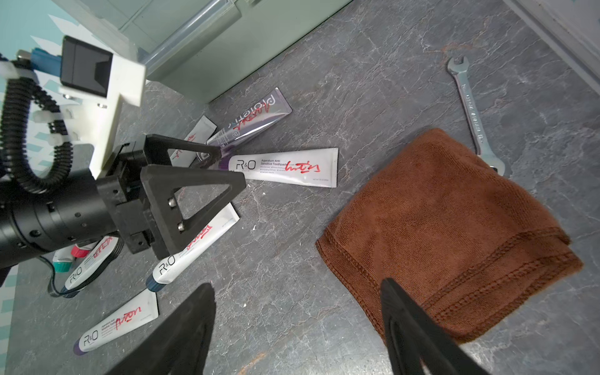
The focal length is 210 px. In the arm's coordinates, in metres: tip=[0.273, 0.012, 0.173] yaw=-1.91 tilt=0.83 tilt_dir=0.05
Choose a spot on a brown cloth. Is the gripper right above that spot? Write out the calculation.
Brown cloth: at (442, 227)
Going straight down, the gripper lands at: (349, 274)
Gap right in the image: about 0.092 m
Gap up in the image: about 0.043 m
Image right, in the arm's axes = (cos(yaw), sin(yaw)) = (cos(-1.91), sin(-1.91)) = (-0.333, -0.943)
Image up, in the arm's axes = (-sin(yaw), cos(yaw)) = (0.943, -0.333)
Move = gap right * image right + gap up * image up = 0.092 * (-0.333, -0.943) + 0.043 * (0.943, -0.333) = (0.010, -0.101) m
Goal = tip + move = (0.273, 0.012) + (0.010, -0.101) = (0.283, -0.089) m
Distance to move = sqrt(0.010^2 + (-0.101)^2) = 0.101 m
Lined up (within 0.02 m)? 0.101 >= 0.02, so no
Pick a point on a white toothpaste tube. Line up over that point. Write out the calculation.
White toothpaste tube: at (172, 266)
Going straight down, the gripper lands at: (349, 274)
Gap right in the image: about -0.257 m
Gap up in the image: about -0.001 m
Image right, in the arm's axes = (cos(yaw), sin(yaw)) = (cos(-1.91), sin(-1.91)) = (-0.333, -0.943)
Image up, in the arm's axes = (-sin(yaw), cos(yaw)) = (0.943, -0.333)
Move = gap right * image right + gap up * image up = -0.257 * (-0.333, -0.943) + (-0.001) * (0.943, -0.333) = (0.085, 0.243) m
Goal = tip + move = (0.273, 0.012) + (0.085, 0.243) = (0.358, 0.255) m
Distance to move = sqrt(0.085^2 + 0.243^2) = 0.257 m
Lined up before the move (within 0.02 m)? 0.257 >= 0.02, so no
